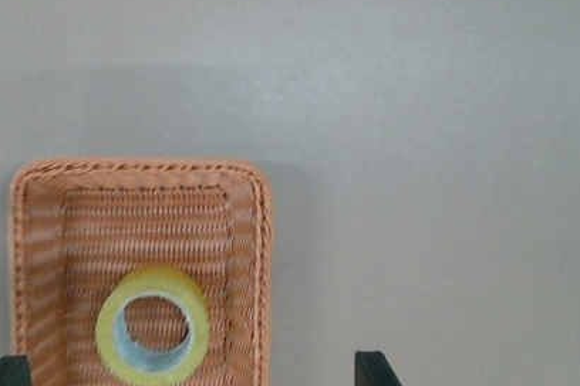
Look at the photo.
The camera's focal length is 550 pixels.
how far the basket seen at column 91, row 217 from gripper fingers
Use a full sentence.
The separation between the fingertips and the basket measures 42.6 cm.

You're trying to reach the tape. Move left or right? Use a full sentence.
For alignment with the tape, the direction of travel is left.

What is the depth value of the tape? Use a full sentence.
The tape has a depth from the camera of 54.7 cm.

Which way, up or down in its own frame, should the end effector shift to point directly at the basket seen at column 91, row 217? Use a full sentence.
For pointing at the basket seen at column 91, row 217, the required vertical shift in the gripper's own frame is down.

